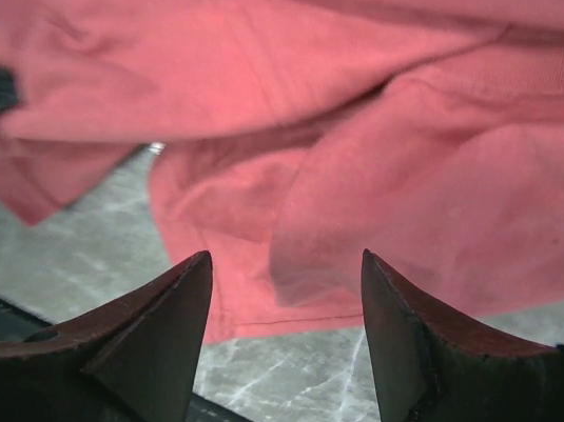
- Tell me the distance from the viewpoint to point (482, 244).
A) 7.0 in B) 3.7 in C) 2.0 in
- A)
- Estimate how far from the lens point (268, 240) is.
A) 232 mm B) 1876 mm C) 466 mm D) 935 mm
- A)
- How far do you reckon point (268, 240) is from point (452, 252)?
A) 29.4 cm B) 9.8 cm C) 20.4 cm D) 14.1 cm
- B)
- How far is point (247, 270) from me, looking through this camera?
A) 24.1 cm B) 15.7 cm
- A)
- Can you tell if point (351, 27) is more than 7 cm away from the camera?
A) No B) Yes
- B)
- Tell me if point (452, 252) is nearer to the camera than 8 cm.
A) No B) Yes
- A)
